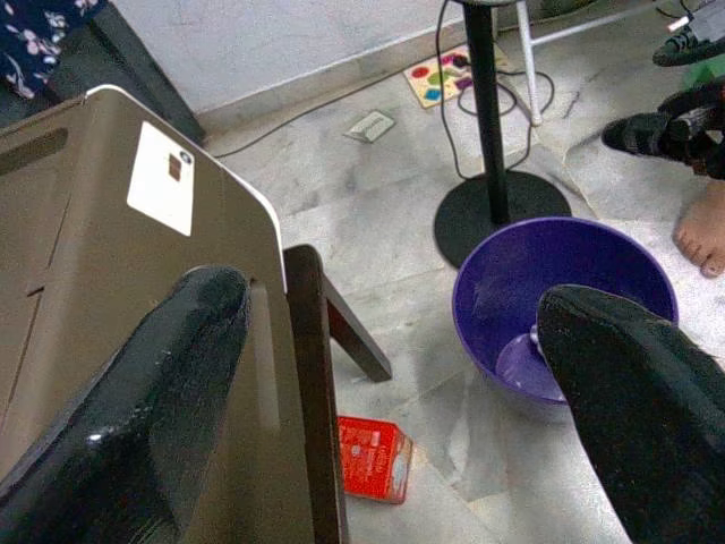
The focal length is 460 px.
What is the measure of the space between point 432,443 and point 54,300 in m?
0.717

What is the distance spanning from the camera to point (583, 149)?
1042mm

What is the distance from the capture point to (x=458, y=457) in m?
0.803

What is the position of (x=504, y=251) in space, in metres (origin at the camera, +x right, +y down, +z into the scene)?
(0.208, -0.034, 0.680)

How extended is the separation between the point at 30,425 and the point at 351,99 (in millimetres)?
1298

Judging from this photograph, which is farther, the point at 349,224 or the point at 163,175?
the point at 349,224

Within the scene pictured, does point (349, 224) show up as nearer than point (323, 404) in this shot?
No

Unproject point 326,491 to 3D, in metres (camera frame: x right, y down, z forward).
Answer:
(-0.034, 0.200, 0.422)

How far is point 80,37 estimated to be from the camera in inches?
40.28

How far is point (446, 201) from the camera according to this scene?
3.444 feet

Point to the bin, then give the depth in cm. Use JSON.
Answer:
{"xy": [499, 283], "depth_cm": 72.7}

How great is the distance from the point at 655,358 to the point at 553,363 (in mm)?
32

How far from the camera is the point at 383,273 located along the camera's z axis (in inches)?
40.37

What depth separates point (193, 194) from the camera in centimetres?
36.5

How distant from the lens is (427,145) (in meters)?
1.181

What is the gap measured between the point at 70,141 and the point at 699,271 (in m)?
0.982

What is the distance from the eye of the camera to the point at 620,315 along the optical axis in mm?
78

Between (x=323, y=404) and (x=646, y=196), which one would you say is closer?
(x=323, y=404)
